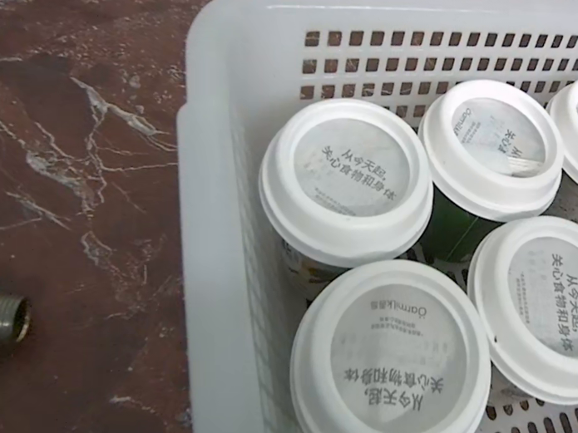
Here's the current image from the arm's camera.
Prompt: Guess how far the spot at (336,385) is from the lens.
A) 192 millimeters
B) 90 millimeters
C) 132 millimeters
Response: A

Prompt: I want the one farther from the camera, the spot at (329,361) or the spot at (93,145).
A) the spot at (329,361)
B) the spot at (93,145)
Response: B

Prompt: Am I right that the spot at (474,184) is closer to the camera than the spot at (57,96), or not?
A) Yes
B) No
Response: A

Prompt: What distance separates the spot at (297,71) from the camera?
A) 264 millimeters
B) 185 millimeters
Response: A

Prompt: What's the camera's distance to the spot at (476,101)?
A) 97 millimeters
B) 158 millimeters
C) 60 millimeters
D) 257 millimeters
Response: D

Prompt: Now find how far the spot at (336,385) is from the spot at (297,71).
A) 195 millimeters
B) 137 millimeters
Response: B

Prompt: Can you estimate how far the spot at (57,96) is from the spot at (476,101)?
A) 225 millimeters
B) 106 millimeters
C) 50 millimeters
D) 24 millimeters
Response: A

